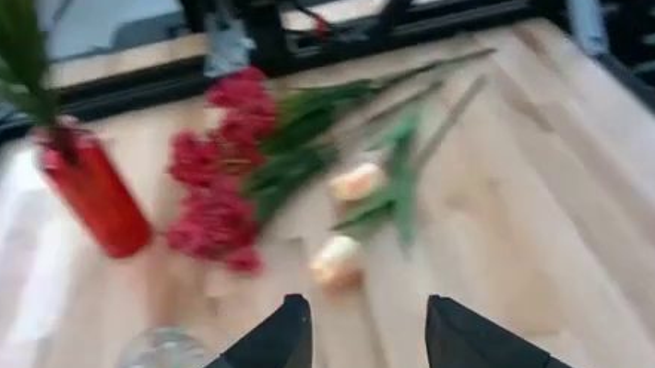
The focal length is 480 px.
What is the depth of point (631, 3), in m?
0.61
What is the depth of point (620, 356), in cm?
32.0
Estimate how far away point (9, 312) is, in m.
0.43
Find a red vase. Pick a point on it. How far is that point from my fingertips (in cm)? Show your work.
Where the fingertips would meet: at (371, 315), depth ~ 11.0 cm
Red vase: at (79, 169), depth ~ 39.1 cm
Forward = object depth - fingertip depth = 39.1 - 11.0 = 28.1 cm
Right of the fingertips ~ -21.2 cm
Down from the fingertips ~ -6.9 cm
Straight-line distance = sqrt(forward**2 + right**2 + down**2) = sqrt(28.1**2 + (-21.2)**2 + (-6.9)**2) = 35.9 cm
